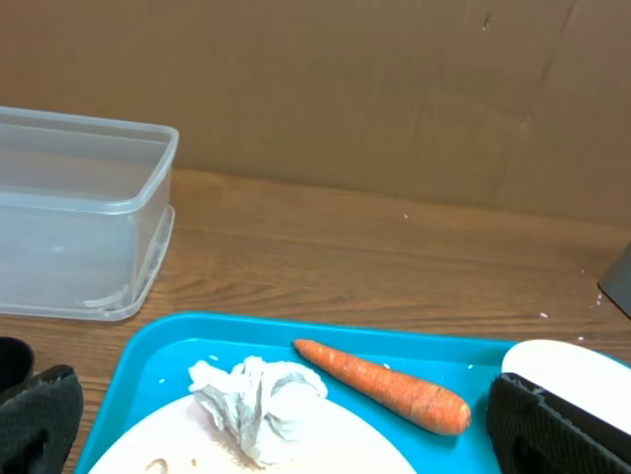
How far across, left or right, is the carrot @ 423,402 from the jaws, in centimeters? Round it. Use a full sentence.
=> The side offset from the fingertips to the carrot @ 423,402 works out to 9 cm to the right.
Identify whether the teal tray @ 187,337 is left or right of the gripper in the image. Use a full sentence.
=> To grasp the teal tray @ 187,337, the jaws have to slide left.
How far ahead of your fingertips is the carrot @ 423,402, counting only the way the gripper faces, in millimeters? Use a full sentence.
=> The approach-axis offset between the TCP and the carrot @ 423,402 is 130 mm.
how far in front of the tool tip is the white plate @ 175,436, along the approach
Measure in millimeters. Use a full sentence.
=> In the pointing direction, the distance still to close between the jaws and the white plate @ 175,436 is 100 mm.
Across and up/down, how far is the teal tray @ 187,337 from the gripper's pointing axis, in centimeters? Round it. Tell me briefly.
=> Move 7 cm to the left and 14 cm down.
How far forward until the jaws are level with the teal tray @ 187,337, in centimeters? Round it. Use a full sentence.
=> Along where the gripper points, the separation between its tips and the teal tray @ 187,337 is 19 cm.
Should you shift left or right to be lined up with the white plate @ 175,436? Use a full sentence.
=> Relative to the end effector, the white plate @ 175,436 falls on the left.
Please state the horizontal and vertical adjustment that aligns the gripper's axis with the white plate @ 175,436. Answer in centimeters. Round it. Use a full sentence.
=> Move the gripper 6 cm to the left and 14 cm down.
